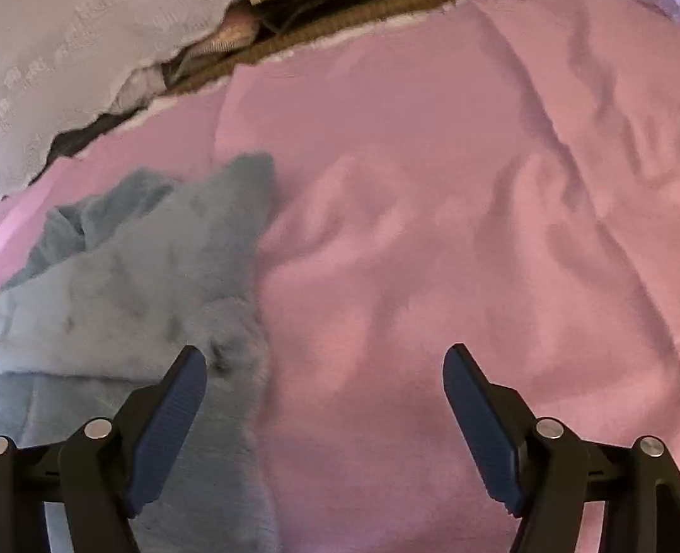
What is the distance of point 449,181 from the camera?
0.206m

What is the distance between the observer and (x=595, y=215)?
161 millimetres

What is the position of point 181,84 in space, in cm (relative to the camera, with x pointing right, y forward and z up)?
(-24.5, 51.7, 29.6)

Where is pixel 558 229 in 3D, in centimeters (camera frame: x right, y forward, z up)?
(10.5, 16.4, 2.1)

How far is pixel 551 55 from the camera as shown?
0.233 metres

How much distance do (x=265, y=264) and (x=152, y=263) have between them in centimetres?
8.2

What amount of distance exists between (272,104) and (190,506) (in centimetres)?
30.8

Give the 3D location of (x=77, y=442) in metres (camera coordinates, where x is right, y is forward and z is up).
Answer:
(-0.055, 0.063, -0.036)

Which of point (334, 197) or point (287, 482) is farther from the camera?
point (334, 197)

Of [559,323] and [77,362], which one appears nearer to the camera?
[559,323]

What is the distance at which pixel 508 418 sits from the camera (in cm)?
7.8

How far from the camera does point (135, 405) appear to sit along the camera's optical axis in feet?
0.264

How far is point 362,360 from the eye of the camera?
15.8 centimetres

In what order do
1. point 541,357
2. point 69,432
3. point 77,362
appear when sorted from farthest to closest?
point 77,362
point 69,432
point 541,357

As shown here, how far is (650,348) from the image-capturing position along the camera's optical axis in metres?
0.114

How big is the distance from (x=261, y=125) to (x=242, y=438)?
0.254 m

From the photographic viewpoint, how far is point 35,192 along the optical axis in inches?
17.73

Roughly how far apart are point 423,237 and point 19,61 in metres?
0.733

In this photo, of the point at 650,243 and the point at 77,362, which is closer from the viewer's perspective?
the point at 650,243

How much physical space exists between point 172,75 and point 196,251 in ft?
1.512

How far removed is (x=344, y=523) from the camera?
0.383 ft

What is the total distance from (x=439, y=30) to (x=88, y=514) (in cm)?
38.2

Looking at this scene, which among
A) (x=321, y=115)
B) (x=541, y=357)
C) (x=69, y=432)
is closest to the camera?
(x=541, y=357)
